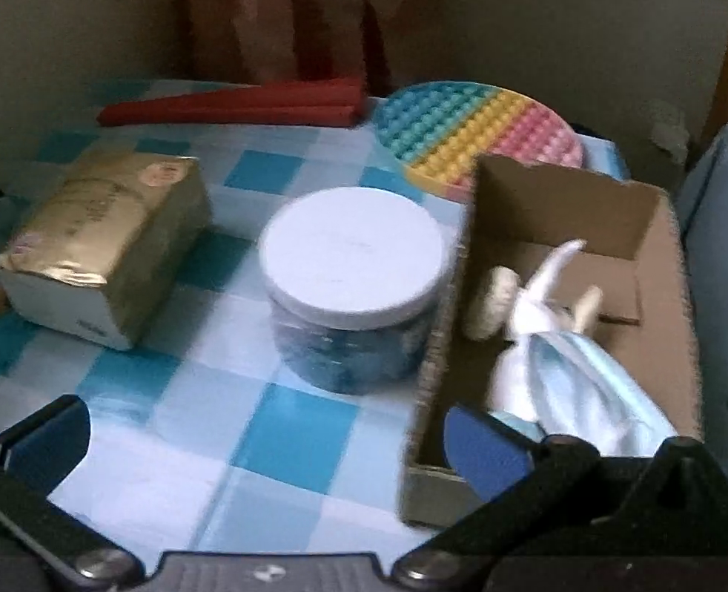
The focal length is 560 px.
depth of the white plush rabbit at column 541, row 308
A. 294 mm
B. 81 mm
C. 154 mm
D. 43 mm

A

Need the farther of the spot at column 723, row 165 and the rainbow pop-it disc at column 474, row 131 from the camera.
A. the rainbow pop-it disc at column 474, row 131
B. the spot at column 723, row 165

B

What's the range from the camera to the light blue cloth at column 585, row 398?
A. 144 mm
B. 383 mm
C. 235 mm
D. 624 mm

C

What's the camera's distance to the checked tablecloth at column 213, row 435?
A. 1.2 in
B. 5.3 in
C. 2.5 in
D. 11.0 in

D

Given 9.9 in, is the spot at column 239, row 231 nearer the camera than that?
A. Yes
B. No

B

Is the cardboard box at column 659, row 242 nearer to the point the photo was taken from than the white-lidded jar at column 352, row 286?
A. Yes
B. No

B

